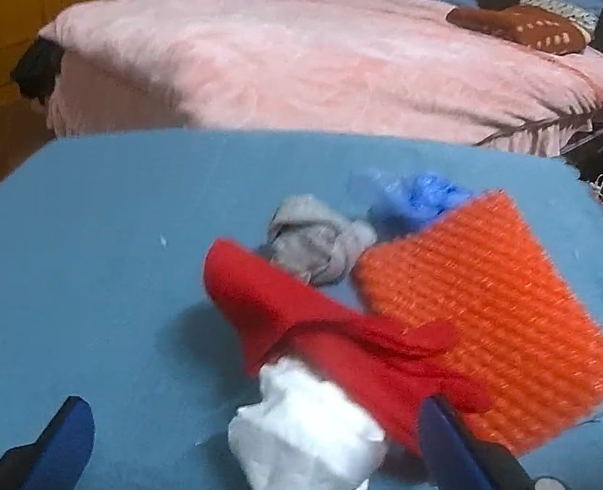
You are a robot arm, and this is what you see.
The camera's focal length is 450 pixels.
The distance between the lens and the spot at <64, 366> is 20 cm.
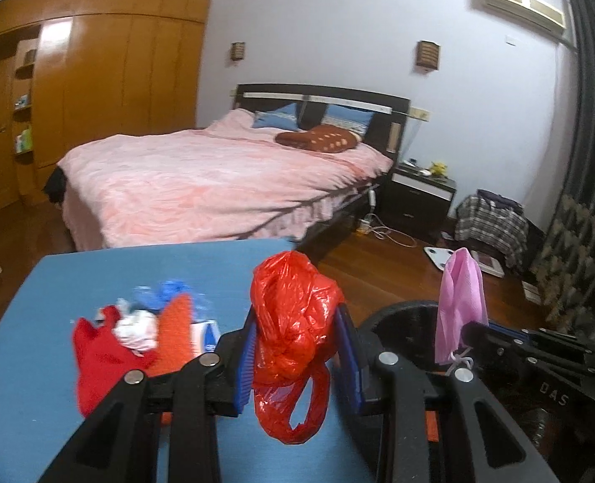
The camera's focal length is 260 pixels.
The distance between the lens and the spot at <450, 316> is 16 cm.
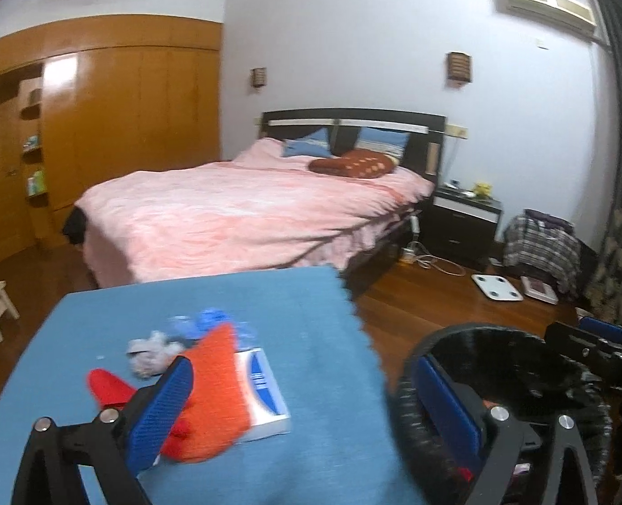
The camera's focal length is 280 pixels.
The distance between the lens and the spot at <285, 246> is 82 cm.
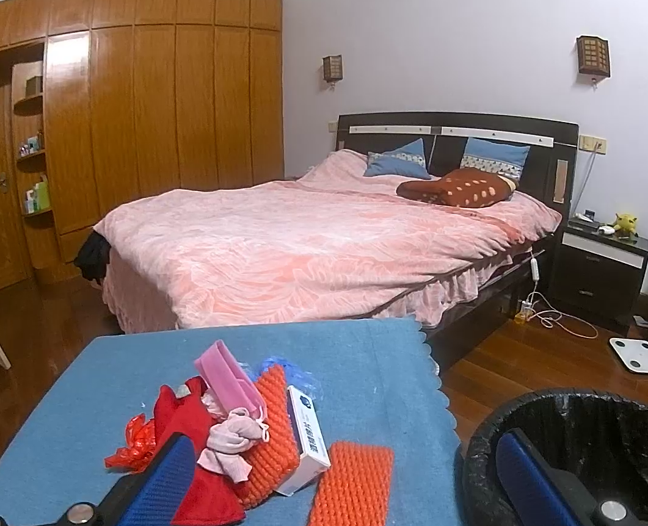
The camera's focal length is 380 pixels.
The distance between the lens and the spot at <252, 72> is 332 cm.
